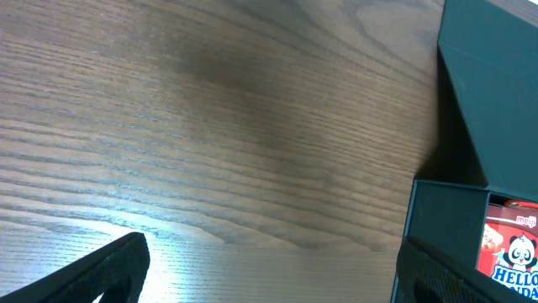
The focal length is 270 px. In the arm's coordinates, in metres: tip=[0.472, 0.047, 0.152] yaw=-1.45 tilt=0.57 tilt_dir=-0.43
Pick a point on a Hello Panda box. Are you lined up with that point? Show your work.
Hello Panda box: at (507, 260)
Where the gripper would land: (214, 191)
Gap right in the picture ≈ 0.246 m
Gap up in the picture ≈ -0.058 m
Picture right, in the arm's axes = (cos(yaw), sin(yaw)) = (cos(-1.45), sin(-1.45)) = (0.121, -0.993)
Picture up, in the arm's axes = (-sin(yaw), cos(yaw)) = (0.993, 0.121)
Move = gap right × picture right + gap up × picture up = 0.246 × (0.121, -0.993) + (-0.058) × (0.993, 0.121) = (-0.028, -0.251) m
Target = tip + move = (0.472, 0.047) + (-0.028, -0.251) = (0.444, -0.204) m
Length of the move = √((-0.028)² + (-0.251)²) = 0.253 m
Lined up (within 0.02 m)? 0.253 ≥ 0.02, so no
